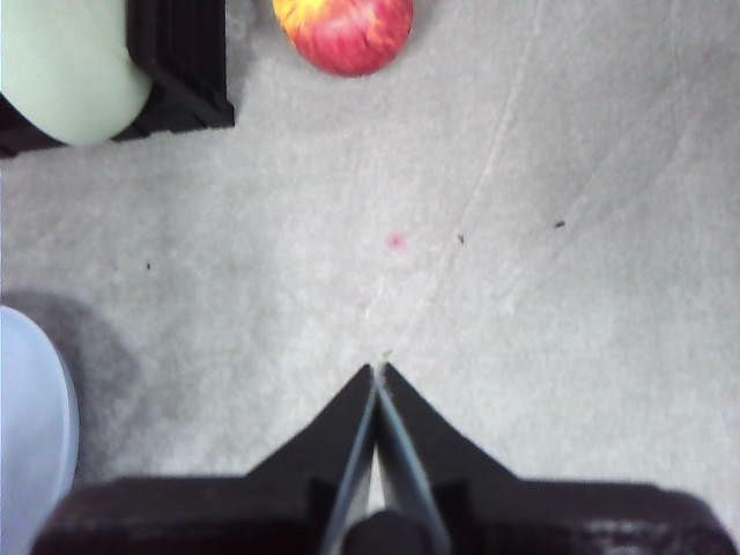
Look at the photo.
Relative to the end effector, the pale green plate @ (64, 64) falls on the left.
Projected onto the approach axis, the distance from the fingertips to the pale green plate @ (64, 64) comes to eleven centimetres.
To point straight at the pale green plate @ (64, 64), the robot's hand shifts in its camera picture up.
